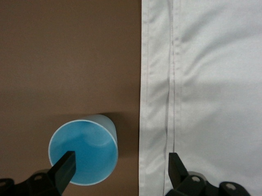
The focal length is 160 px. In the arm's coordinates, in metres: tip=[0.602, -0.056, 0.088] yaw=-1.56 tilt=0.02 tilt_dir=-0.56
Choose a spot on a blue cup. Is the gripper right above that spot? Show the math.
Blue cup: at (83, 149)
Spot straight below the gripper: (125, 134)
Offset right in the image ≈ -0.063 m
Offset up in the image ≈ -0.017 m
Image right, in the arm's axes = (cos(yaw), sin(yaw)) = (cos(-1.56), sin(-1.56)) = (0.011, -1.000)
Image up, in the arm's axes = (-sin(yaw), cos(yaw)) = (1.000, 0.011)
Move = offset right × image right + offset up × image up = -0.063 × (0.011, -1.000) + (-0.017) × (1.000, 0.011) = (-0.018, 0.063) m
Target = tip + move = (0.602, -0.056) + (-0.018, 0.063) = (0.584, 0.007) m
Length of the move = √((-0.018)² + 0.063²) = 0.066 m
Lined up (within 0.02 m)? 0.066 ≥ 0.02, so no
